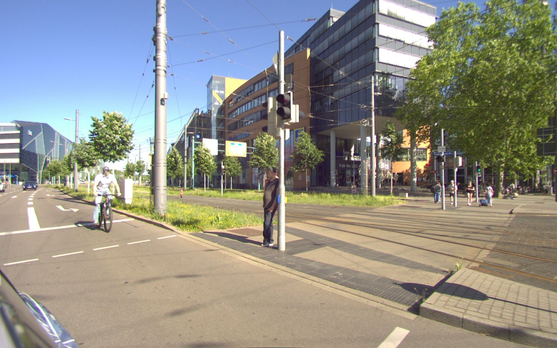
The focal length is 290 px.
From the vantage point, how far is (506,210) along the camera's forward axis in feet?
53.0

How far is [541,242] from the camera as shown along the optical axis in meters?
7.72

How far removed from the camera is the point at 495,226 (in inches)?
425

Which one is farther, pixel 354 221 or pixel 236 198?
pixel 236 198

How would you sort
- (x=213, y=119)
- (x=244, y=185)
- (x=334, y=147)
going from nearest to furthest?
1. (x=334, y=147)
2. (x=244, y=185)
3. (x=213, y=119)

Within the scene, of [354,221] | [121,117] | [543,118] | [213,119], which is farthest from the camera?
[213,119]

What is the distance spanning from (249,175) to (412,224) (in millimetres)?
52401

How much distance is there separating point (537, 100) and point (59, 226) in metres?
37.7

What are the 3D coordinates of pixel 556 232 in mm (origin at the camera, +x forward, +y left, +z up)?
(9544, -9307, -1895)

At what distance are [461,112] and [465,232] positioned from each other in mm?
23813

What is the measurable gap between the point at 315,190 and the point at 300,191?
9.45ft

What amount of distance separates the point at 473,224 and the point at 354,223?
4537 millimetres

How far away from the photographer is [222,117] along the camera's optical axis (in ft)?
259

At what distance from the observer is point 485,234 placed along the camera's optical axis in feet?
29.4

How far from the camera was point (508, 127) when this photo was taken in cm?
2667

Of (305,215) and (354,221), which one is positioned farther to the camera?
(305,215)

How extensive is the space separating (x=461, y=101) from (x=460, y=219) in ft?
58.9

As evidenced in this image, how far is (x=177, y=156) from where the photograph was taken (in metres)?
45.0

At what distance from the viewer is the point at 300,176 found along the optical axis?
4904 cm

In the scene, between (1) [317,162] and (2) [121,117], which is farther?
(1) [317,162]

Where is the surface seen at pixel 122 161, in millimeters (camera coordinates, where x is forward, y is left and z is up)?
(19784, 10371, 797)

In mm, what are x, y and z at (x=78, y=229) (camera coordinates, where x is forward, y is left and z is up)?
(9127, 6175, -1719)

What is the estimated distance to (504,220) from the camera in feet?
41.1
